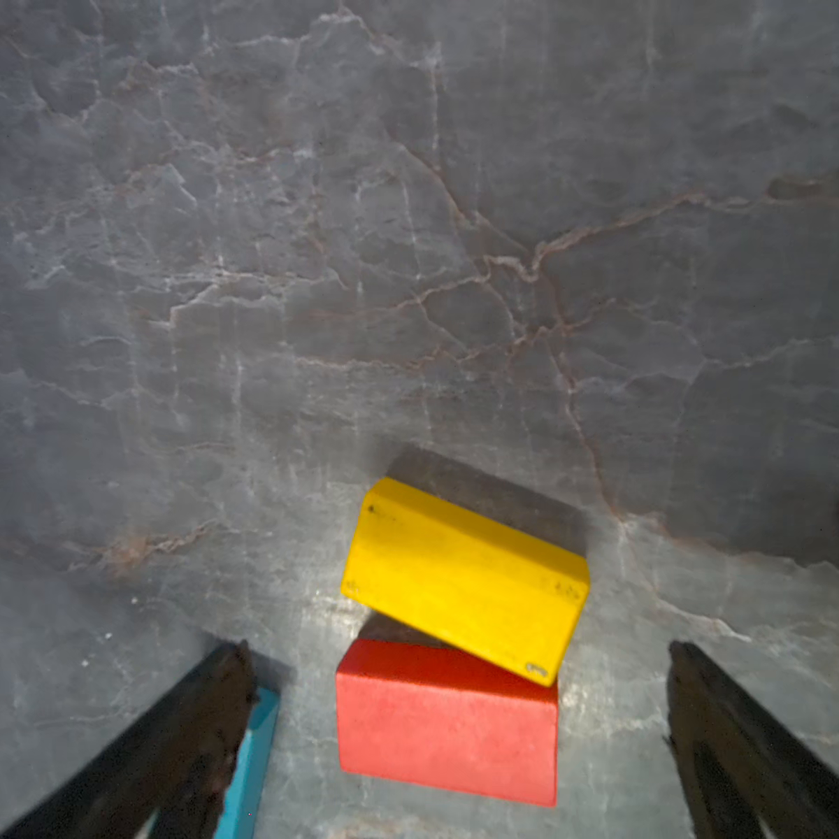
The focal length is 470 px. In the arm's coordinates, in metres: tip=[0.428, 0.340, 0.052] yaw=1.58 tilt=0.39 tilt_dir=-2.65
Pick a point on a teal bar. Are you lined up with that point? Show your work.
Teal bar: at (254, 782)
Spot straight below the gripper: (469, 614)
Offset right in the picture ≈ -0.068 m
Offset up in the picture ≈ -0.063 m
Picture right, in the arm's axes = (cos(yaw), sin(yaw)) = (cos(1.58), sin(1.58)) = (-0.009, 1.000)
Picture up, in the arm's axes = (-sin(yaw), cos(yaw)) = (-1.000, -0.009)
Move = offset right × picture right + offset up × picture up = -0.068 × (-0.009, 1.000) + (-0.063) × (-1.000, -0.009) = (0.064, -0.067) m
New position = tip + move = (0.428, 0.340) + (0.064, -0.067) = (0.492, 0.273) m
Length of the move = √(0.064² + (-0.067)²) = 0.093 m
Lined up (within 0.02 m)? 0.093 ≥ 0.02, so no
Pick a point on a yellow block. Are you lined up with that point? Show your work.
Yellow block: at (459, 575)
Spot straight below the gripper: (469, 614)
Offset right in the picture ≈ -0.002 m
Offset up in the picture ≈ 0.010 m
Picture right, in the arm's axes = (cos(yaw), sin(yaw)) = (cos(1.58), sin(1.58)) = (-0.009, 1.000)
Picture up, in the arm's axes = (-sin(yaw), cos(yaw)) = (-1.000, -0.009)
Move = offset right × picture right + offset up × picture up = -0.002 × (-0.009, 1.000) + 0.010 × (-1.000, -0.009) = (-0.010, -0.002) m
New position = tip + move = (0.428, 0.340) + (-0.010, -0.002) = (0.418, 0.338) m
Length of the move = √((-0.010)² + (-0.002)²) = 0.010 m
Lined up (within 0.02 m)? 0.010 < 0.02, so yes
